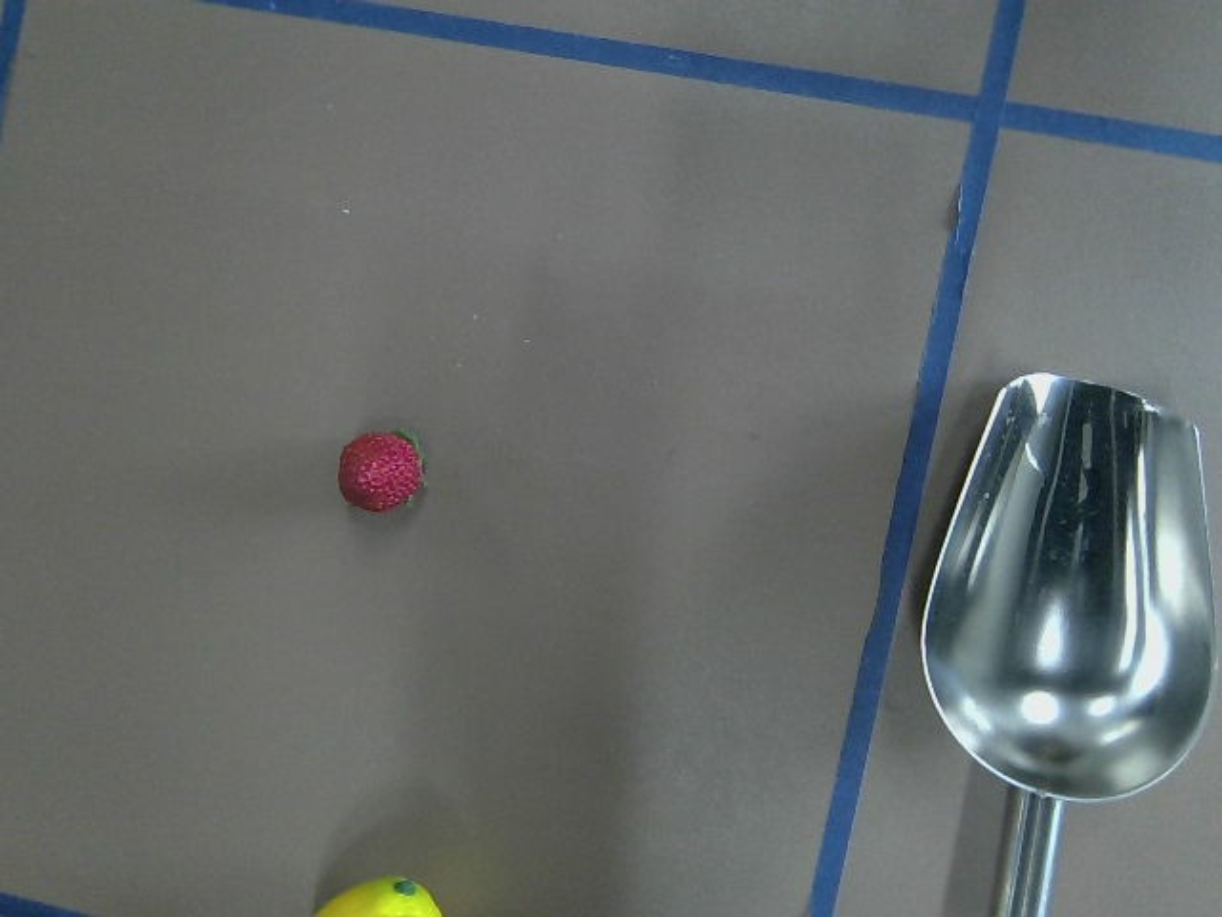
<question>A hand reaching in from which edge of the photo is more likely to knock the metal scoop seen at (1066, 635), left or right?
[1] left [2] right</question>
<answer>[2] right</answer>
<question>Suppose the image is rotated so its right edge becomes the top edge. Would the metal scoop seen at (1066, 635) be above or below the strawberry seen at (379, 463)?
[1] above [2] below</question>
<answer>[1] above</answer>
